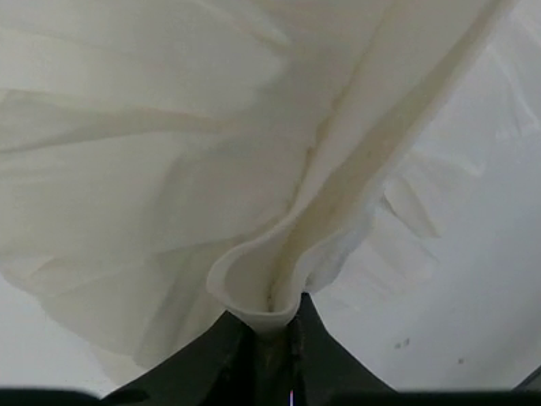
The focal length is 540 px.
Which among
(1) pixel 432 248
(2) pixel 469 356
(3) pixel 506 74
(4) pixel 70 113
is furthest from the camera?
(2) pixel 469 356

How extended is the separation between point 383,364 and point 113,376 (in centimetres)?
13.9

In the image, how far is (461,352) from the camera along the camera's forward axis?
29.0 centimetres

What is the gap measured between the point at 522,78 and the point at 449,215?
0.071m

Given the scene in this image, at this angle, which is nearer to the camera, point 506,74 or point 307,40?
point 307,40

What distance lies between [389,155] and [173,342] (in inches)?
4.70

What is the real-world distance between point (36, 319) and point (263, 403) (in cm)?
16.2

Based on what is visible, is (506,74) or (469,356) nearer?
(506,74)

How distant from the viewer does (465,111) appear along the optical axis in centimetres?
23.5

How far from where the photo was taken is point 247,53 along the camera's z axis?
0.193m

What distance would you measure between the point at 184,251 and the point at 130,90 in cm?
6.3

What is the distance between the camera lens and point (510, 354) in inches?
11.67

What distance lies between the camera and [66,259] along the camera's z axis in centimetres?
21.0

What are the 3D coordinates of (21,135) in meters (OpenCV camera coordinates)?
(-0.089, -0.024, 0.196)

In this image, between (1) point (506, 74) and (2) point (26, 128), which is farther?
(1) point (506, 74)

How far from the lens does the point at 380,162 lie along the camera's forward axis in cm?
21.9

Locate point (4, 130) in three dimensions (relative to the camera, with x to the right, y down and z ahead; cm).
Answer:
(-9.5, -2.6, 19.8)

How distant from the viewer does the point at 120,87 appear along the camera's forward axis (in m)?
0.192

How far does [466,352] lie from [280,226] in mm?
157

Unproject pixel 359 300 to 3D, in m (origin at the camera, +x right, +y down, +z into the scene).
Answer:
(0.045, 0.049, 0.267)

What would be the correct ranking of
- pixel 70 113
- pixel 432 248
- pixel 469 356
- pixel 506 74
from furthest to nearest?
1. pixel 469 356
2. pixel 432 248
3. pixel 506 74
4. pixel 70 113

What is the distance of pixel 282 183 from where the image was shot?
205 millimetres

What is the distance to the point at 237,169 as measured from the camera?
0.669 feet
